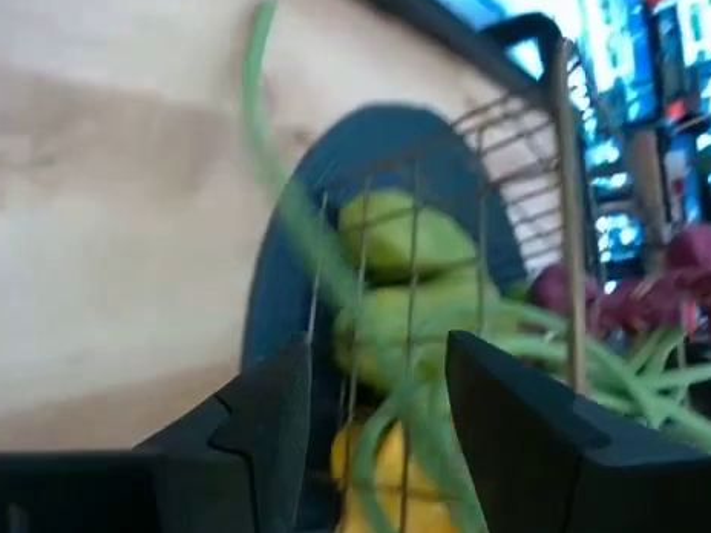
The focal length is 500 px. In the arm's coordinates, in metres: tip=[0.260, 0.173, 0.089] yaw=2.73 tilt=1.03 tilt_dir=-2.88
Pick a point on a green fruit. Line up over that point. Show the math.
Green fruit: pixel (377, 215)
Going straight down, the gripper lands at: (135, 363)
Error right in the picture ≈ 0.110 m
Error up in the picture ≈ 0.076 m
Picture right, in the arm's axes = (cos(yaw), sin(yaw)) = (cos(2.73), sin(2.73)) = (-0.916, 0.400)
Picture up, in the arm's axes = (-sin(yaw), cos(yaw)) = (-0.400, -0.916)
Move = error right · picture right + error up · picture up = 0.110 · (-0.916, 0.400) + 0.076 · (-0.400, -0.916) = (-0.131, -0.026) m
Goal = tip + move = (0.260, 0.173) + (-0.131, -0.026) = (0.129, 0.147) m
Distance to move = √((-0.131)² + (-0.026)²) = 0.134 m
Lined up to begin with (within 0.02 m)? 0.134 ≥ 0.02, so no
